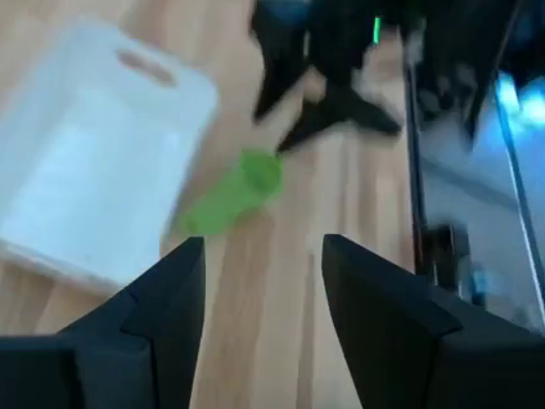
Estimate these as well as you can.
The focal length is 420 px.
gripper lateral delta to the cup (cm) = left: 0.4
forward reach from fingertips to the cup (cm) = 27.4
